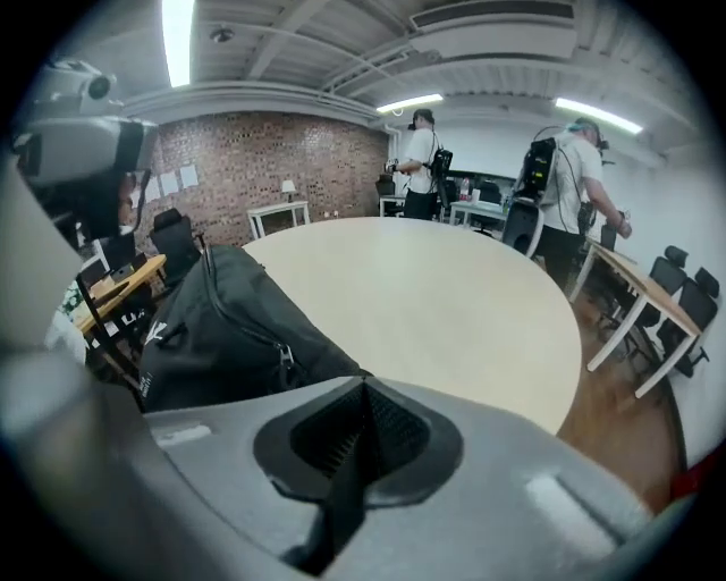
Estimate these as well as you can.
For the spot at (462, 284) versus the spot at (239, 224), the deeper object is the spot at (239, 224).
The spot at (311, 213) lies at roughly 3.06 m from the camera.
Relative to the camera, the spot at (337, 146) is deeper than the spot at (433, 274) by 2.43 m.
